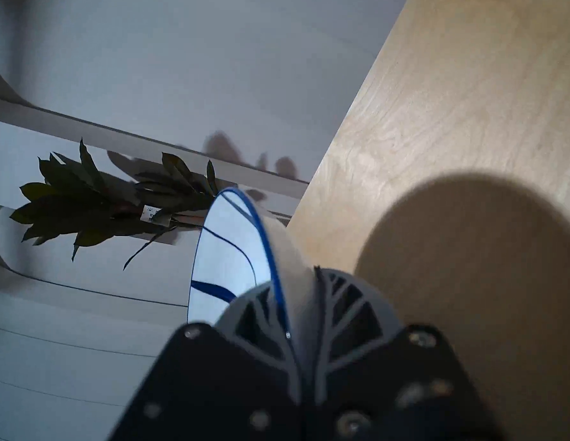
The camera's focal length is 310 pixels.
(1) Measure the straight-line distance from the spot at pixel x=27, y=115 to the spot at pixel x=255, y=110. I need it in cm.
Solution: 108.1 centimetres
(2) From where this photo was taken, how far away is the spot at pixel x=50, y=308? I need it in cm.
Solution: 202.5 centimetres
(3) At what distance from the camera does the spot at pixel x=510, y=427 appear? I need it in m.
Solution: 0.131 metres
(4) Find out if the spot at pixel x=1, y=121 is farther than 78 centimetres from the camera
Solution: yep
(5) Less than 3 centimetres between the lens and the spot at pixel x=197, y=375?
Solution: nope
